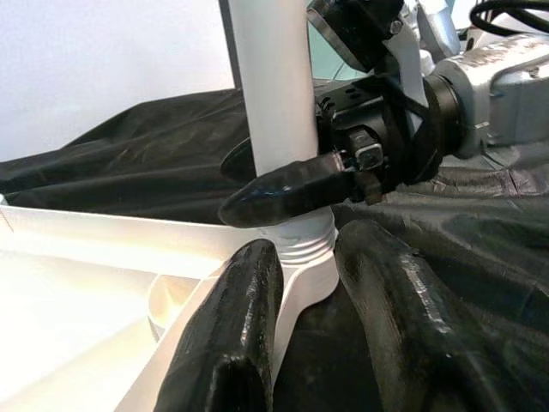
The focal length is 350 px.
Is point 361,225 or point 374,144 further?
point 374,144

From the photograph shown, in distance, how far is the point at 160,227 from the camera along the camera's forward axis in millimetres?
248

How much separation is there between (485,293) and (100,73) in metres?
0.621

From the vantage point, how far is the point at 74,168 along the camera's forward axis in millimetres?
435

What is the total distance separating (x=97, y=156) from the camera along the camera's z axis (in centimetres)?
45.0

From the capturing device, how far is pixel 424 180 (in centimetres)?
19.3

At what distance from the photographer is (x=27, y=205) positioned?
0.383m

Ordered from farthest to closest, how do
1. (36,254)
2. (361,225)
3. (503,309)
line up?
(36,254), (503,309), (361,225)

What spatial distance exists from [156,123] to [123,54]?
0.553ft

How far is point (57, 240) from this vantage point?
0.960 ft

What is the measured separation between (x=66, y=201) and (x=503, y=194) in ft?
1.417

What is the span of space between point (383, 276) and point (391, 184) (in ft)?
0.415

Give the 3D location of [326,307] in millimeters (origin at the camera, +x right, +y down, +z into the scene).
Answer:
(32, 67, 232)

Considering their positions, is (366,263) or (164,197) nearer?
(366,263)

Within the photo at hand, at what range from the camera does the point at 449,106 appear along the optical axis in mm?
179

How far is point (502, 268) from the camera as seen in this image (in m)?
0.235

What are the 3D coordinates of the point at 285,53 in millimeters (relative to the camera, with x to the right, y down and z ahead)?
(4, -69, 159)

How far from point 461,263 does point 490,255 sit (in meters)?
0.023

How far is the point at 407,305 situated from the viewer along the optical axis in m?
0.063

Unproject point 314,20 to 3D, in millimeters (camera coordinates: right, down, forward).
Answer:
(17, -85, 160)

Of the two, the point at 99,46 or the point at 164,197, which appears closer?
the point at 164,197

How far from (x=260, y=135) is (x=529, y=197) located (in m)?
0.252

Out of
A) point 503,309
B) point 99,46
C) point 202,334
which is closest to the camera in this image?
point 202,334
